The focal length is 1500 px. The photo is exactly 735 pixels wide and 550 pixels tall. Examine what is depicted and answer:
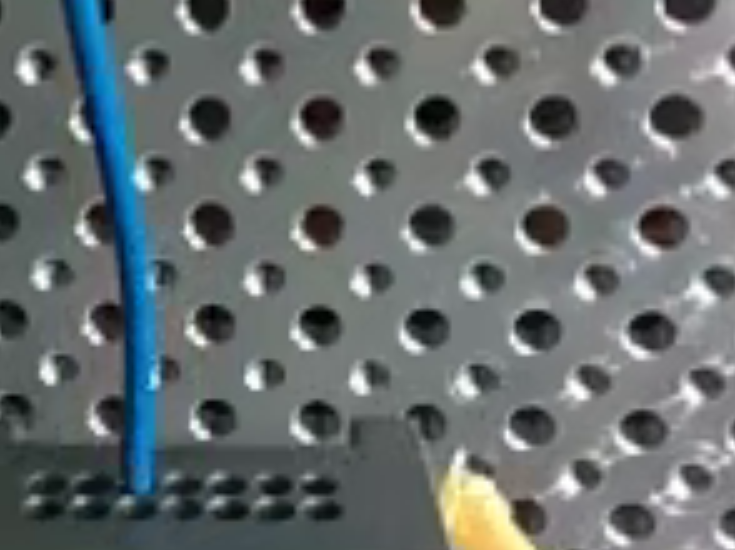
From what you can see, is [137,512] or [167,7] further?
[167,7]

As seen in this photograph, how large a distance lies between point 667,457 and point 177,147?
0.359 ft

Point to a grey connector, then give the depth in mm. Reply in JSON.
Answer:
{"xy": [187, 532], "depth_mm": 115}

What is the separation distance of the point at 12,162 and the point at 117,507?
0.164 meters

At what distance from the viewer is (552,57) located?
265mm

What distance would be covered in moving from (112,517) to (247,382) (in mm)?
172

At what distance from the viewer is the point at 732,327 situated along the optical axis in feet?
0.930

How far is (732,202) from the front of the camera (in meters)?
0.274

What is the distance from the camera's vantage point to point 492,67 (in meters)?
0.269

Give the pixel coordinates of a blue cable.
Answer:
[97, 42]

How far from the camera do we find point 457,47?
0.864 feet

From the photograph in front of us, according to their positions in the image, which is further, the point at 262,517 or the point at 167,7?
the point at 167,7

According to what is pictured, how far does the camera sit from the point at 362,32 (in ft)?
0.860

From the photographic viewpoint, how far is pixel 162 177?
0.276m

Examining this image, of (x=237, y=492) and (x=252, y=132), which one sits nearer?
(x=237, y=492)

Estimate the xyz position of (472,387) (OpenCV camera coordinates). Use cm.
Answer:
(2.0, 2.1, 29.0)

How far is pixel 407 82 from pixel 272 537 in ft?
0.527

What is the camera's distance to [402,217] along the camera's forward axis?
0.902ft

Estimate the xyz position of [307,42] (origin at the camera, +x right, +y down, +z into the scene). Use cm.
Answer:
(-1.0, -4.0, 26.3)
